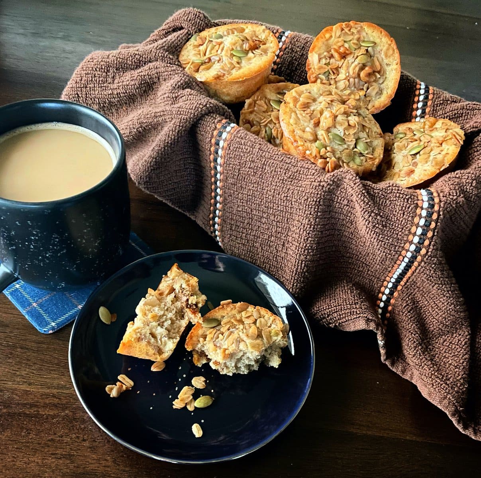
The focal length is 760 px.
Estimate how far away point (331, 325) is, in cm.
52.2
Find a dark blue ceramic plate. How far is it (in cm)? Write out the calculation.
Location: (157, 391)
Opposite edges: (69, 354), (311, 377)
Size in the image = sqrt((311 - 69)**2 + (377 - 354)**2) = 243 px
Actual size ~ 15.5 cm
Distance = focal length * actual size / size in the image = 760 * 15.5 / 243 = 48.5 cm
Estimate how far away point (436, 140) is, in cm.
53.9
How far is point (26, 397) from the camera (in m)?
0.480
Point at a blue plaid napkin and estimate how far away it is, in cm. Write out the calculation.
Location: (62, 303)
Opposite edges: (25, 316), (150, 249)
Size in the image = sqrt((150 - 25)**2 + (316 - 249)**2) = 142 px
Actual size ~ 9.7 cm
Distance = focal length * actual size / size in the image = 760 * 9.7 / 142 = 51.9 cm
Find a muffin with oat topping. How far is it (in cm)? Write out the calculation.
Location: (330, 129)
Opposite edges: (283, 102), (381, 158)
Size in the image = sqrt((381 - 283)**2 + (158 - 102)**2) = 113 px
Actual size ~ 7.9 cm
Distance = focal length * actual size / size in the image = 760 * 7.9 / 113 = 53.1 cm
